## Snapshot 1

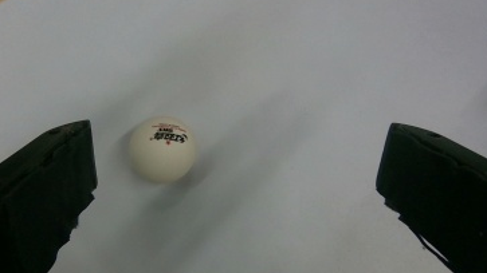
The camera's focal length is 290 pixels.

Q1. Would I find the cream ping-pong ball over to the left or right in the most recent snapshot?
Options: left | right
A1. left

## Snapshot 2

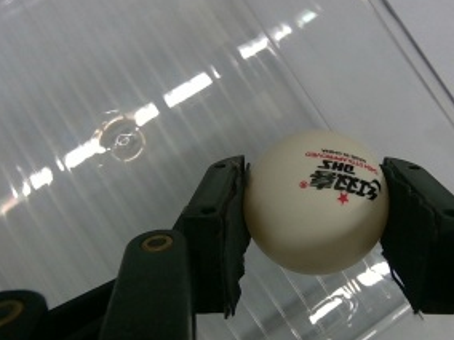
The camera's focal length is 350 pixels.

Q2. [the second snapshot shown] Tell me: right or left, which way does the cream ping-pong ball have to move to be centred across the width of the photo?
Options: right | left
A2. left

